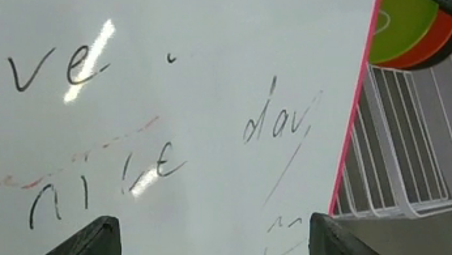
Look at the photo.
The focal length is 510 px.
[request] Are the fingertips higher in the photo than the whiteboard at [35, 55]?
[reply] No.
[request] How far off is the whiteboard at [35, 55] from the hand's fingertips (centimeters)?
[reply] It's 11.5 centimeters.
